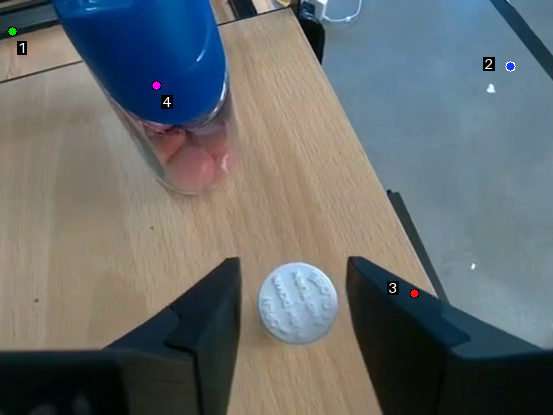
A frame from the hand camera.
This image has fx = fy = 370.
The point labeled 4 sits 9.8 cm from the camera.
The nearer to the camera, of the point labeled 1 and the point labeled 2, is the point labeled 1.
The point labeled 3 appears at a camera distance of 8.1 cm.
